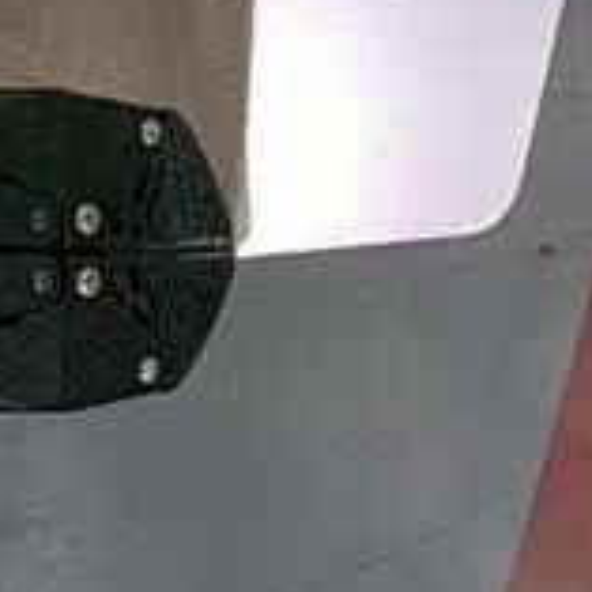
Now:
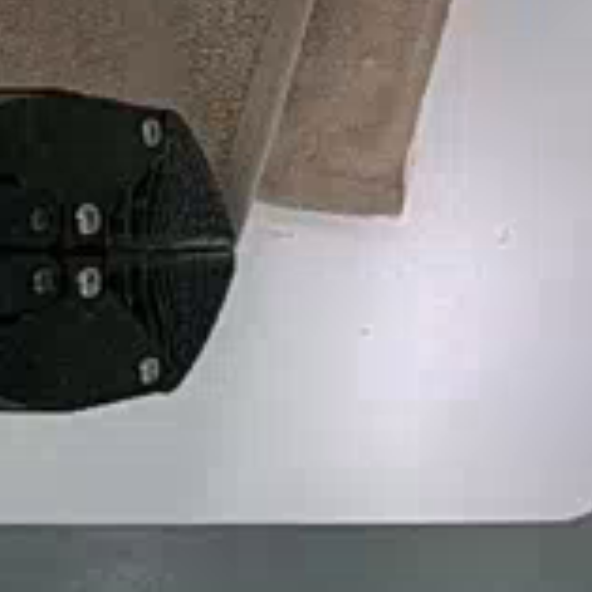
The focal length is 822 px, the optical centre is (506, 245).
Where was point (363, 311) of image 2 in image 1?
[286, 63]
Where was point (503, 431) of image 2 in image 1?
[414, 162]
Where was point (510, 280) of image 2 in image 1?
[400, 25]
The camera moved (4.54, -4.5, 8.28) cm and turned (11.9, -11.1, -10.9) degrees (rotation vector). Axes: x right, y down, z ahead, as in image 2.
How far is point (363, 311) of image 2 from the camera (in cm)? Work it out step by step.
In image 1: (286, 63)
Lens distortion: small
Without the rotation = (286, 63) rotated by (-11.9, 11.1, 10.9) degrees = (474, 217)
Disparity in x = 474 - 363 = 111 px
Pixels from centre = 474 - 506 = -32 px
Depth = (focal length * move right - pixels from centre * move ahead) / disparity = (822 * 4.54 - (-32) * 8.28) / 111 = (3731.88 - (-264.96)) / 111 = 3996.84 / 111 = 36.0 cm
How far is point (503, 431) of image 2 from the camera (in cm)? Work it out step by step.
In image 1: (414, 162)
Lens distortion: small
Without the rotation = (414, 162) rotated by (-11.9, 11.1, 10.9) degrees = (574, 332)
Disparity in y = 332 - 431 = -99 px
Pixels from centre = 332 - 245 = 87 px
Depth = (focal length * move down - pixels from centre * move ahead) / disparity = (822 * (-4.5) - 87 * 8.28) / (-99) = (-3699 - 720.36) / (-99) = -4419.36 / (-99) = 44.6 cm
